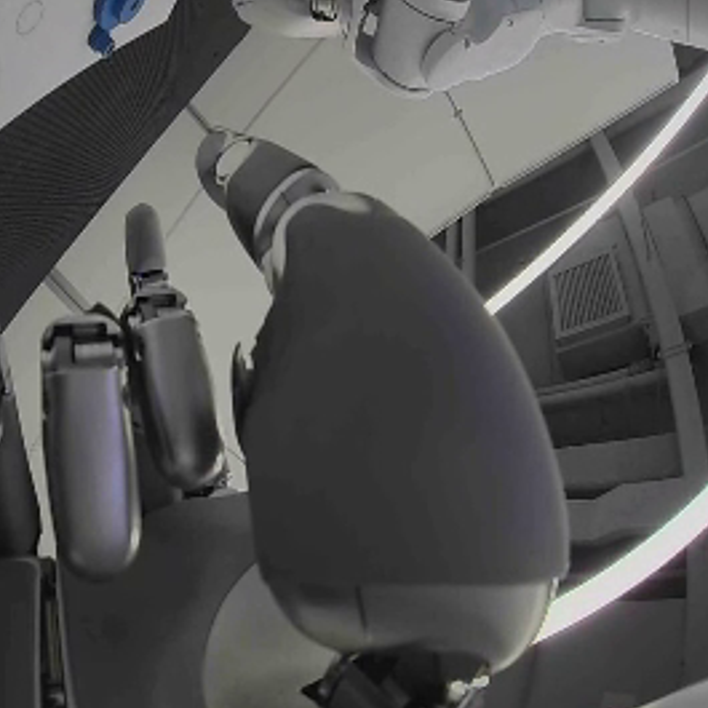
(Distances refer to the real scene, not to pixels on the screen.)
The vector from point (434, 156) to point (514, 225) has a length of 1.74 m.
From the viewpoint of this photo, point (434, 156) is 1.46 m away.
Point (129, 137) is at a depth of 0.57 m.
